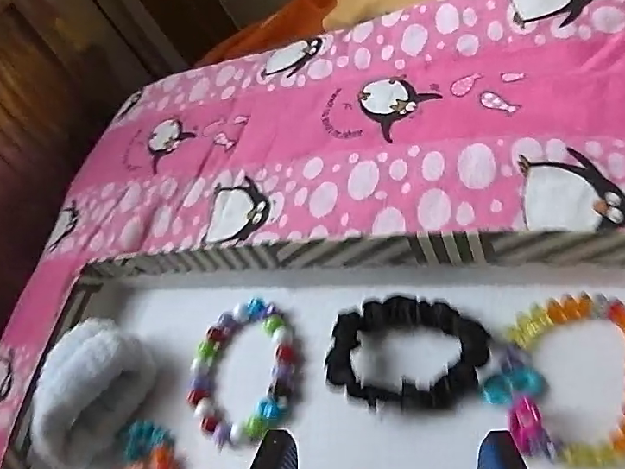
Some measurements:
### Grasp planning: width of the black scrunchie in inches?
Just about 2.6 inches.

### Could you estimate how far the black scrunchie is from the camera in inches?
Approximately 8.8 inches.

